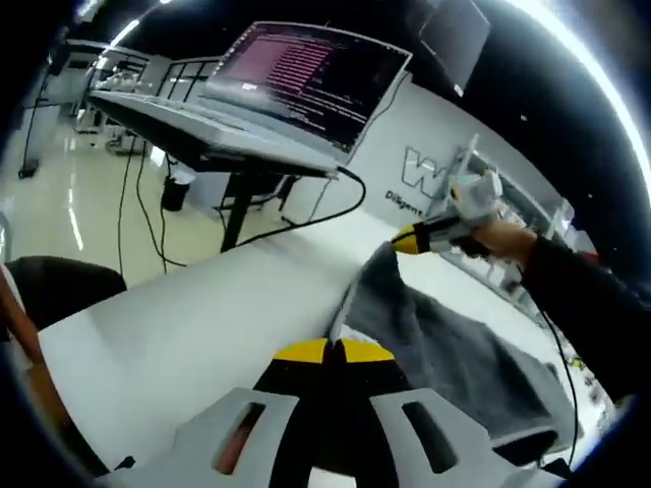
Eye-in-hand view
**Question:** Need depth of point column 269, row 276 from the camera. Tell me briefly.
**Answer:** Around 8 in.

**Question:** Would you say point column 206, row 353 or point column 472, row 401 is farther from the camera? Tell me briefly.
**Answer:** My answer is point column 472, row 401.

**Question:** Now find how far point column 156, row 280 is from point column 206, row 353. Tell me briefly.
**Answer:** 3 in or so.

**Question:** Determine whether point column 156, row 280 is located at a distance greater than 10 in from the camera.
**Answer:** No.

